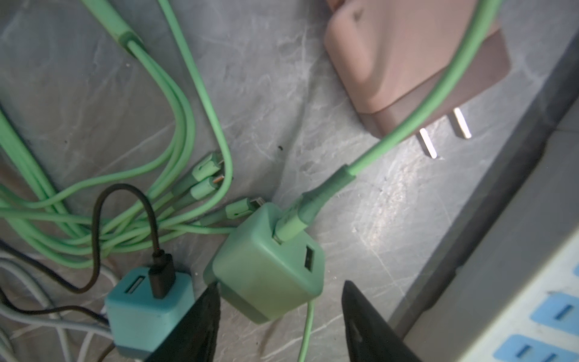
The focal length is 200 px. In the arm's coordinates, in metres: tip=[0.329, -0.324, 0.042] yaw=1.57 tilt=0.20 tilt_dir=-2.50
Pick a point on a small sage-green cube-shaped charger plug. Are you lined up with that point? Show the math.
Small sage-green cube-shaped charger plug: at (266, 272)
Where the gripper would land: (280, 294)
Error right in the image ≈ -0.005 m
Error up in the image ≈ 0.017 m
Image right, in the arm's axes = (cos(yaw), sin(yaw)) = (cos(1.57), sin(1.57)) = (0.001, 1.000)
Image up, in the arm's axes = (-sin(yaw), cos(yaw)) = (-1.000, 0.001)
Move = error right × image right + error up × image up = -0.005 × (0.001, 1.000) + 0.017 × (-1.000, 0.001) = (-0.017, -0.005) m
New position = tip + move = (0.329, -0.324) + (-0.017, -0.005) = (0.312, -0.329) m
Distance to move = √((-0.017)² + (-0.005)²) = 0.018 m
Lined up (within 0.02 m)? 0.018 < 0.02, so yes
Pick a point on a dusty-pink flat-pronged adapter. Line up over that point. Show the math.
Dusty-pink flat-pronged adapter: at (376, 63)
Where the gripper would land: (280, 294)
Error right in the image ≈ 0.031 m
Error up in the image ≈ 0.089 m
Image right, in the arm's axes = (cos(yaw), sin(yaw)) = (cos(1.57), sin(1.57)) = (0.001, 1.000)
Image up, in the arm's axes = (-sin(yaw), cos(yaw)) = (-1.000, 0.001)
Move = error right × image right + error up × image up = 0.031 × (0.001, 1.000) + 0.089 × (-1.000, 0.001) = (-0.089, 0.031) m
New position = tip + move = (0.329, -0.324) + (-0.089, 0.031) = (0.240, -0.293) m
Distance to move = √((-0.089)² + 0.031²) = 0.094 m
Lined up to begin with (within 0.02 m)? 0.094 ≥ 0.02, so no
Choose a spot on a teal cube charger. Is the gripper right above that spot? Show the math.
Teal cube charger: at (147, 313)
Where the gripper would land: (280, 294)
Error right in the image ≈ -0.070 m
Error up in the image ≈ -0.019 m
Image right, in the arm's axes = (cos(yaw), sin(yaw)) = (cos(1.57), sin(1.57)) = (0.001, 1.000)
Image up, in the arm's axes = (-sin(yaw), cos(yaw)) = (-1.000, 0.001)
Move = error right × image right + error up × image up = -0.070 × (0.001, 1.000) + (-0.019) × (-1.000, 0.001) = (0.019, -0.070) m
New position = tip + move = (0.329, -0.324) + (0.019, -0.070) = (0.348, -0.394) m
Distance to move = √(0.019² + (-0.070)²) = 0.073 m
Lined up (within 0.02 m)? 0.073 ≥ 0.02, so no
